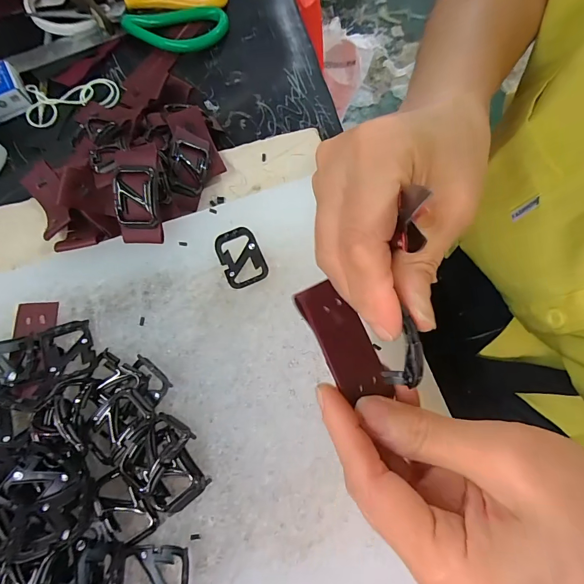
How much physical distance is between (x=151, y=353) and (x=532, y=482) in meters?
0.20

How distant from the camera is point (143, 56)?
36.4 centimetres

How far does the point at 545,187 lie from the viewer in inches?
8.69

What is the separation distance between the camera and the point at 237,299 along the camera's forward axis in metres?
0.23

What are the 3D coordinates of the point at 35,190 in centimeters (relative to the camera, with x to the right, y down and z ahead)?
(-19.5, -7.7, 27.5)

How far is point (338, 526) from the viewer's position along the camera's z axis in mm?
194

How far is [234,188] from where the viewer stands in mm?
283

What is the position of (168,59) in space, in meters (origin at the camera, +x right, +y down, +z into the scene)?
(-0.123, -0.232, 0.359)

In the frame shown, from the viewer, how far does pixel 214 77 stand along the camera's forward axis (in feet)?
1.15

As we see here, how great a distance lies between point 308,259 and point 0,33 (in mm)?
432

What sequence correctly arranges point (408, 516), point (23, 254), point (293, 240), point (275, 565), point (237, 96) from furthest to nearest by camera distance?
1. point (237, 96)
2. point (23, 254)
3. point (293, 240)
4. point (275, 565)
5. point (408, 516)

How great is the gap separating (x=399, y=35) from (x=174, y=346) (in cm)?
168.8

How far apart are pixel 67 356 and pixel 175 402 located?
0.234 ft

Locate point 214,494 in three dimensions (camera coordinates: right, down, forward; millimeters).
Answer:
(-43, 113, 201)

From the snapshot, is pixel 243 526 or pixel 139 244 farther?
pixel 139 244

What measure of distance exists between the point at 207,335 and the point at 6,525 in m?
0.14

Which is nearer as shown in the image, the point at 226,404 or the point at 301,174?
the point at 226,404

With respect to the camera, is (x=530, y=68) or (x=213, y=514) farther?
(x=530, y=68)

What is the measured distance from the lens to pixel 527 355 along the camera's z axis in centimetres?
29.1

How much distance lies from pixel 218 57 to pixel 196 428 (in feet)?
1.13

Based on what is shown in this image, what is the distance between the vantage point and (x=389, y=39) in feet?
4.68

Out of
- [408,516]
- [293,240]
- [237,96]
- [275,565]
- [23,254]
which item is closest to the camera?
[408,516]

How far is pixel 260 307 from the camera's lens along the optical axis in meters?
0.23
